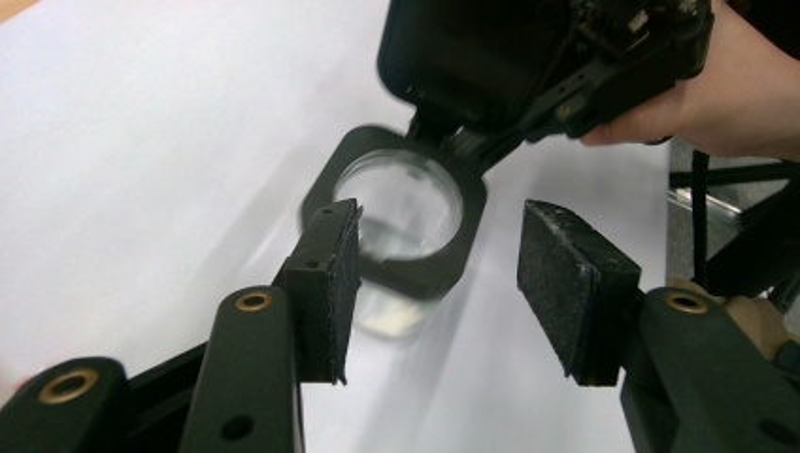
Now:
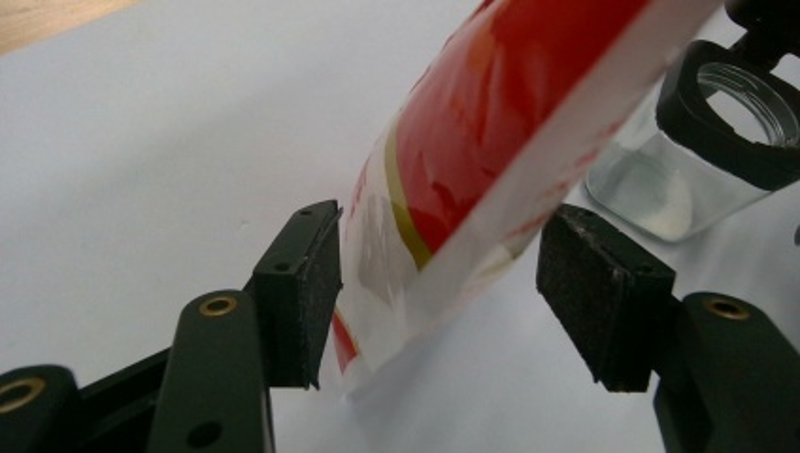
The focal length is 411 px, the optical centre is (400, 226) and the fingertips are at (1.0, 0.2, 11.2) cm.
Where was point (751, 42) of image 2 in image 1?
[421, 122]
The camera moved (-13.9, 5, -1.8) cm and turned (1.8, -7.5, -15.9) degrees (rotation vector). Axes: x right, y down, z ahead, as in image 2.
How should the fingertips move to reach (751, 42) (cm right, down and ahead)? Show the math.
Match in image 1: (421, 122)
Lens distortion: small
With the camera's turn undone = (421, 122) rotated by (-1.8, 7.5, 15.9) degrees = (501, 151)
Shift in x = 501 − 751 = -250 px
Pixels from centre = 501 − 400 = 101 px
Depth = (focal length × move right − pixels from centre × move ahead) / shift = (411 × (-13.9) − 101 × (-1.8)) / (-250) = (-5712.9 − (-181.8)) / (-250) = -5531.1 / (-250) = 22.1 cm
Right of the camera ≈ 19.1 cm
Down from the camera ≈ -10.0 cm
From the fingertips = (right, down, depth) − fingertips = (19.1, -10.0, 22.1) − (1.0, 0.2, 11.2) = (18.1, -10.2, 10.9) cm
Between the fingers? no
